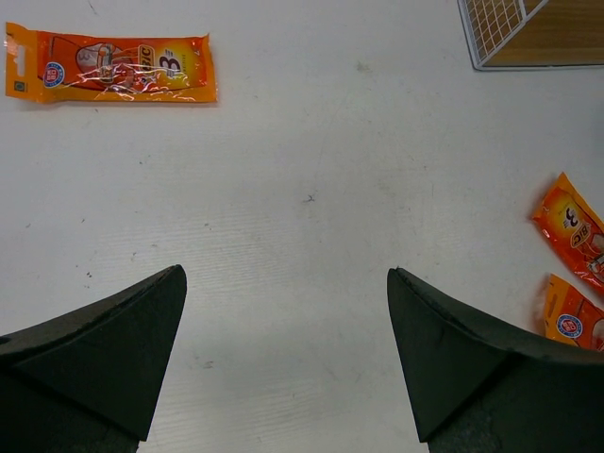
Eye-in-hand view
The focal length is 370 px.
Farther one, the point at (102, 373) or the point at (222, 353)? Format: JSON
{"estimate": "point at (222, 353)"}
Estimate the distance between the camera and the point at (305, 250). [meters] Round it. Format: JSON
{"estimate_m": 0.37}
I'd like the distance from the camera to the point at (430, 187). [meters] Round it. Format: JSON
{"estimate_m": 0.41}
